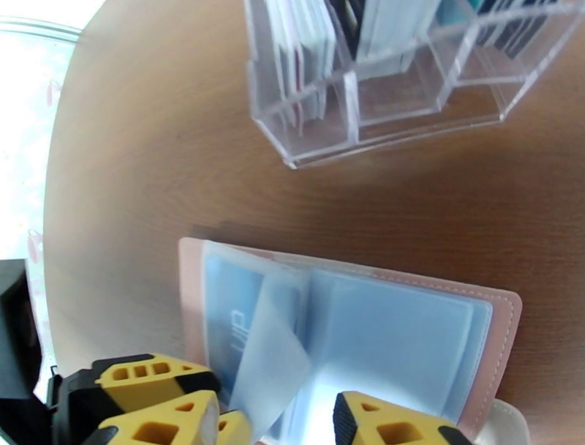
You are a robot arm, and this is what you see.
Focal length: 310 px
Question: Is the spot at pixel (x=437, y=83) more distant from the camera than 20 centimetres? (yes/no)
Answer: no

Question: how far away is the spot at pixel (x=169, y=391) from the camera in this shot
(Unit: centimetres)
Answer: It's about 13.2 centimetres away.

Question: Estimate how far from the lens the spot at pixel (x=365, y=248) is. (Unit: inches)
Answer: 4.6 inches, roughly.

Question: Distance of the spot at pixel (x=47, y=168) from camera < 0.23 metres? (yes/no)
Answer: no

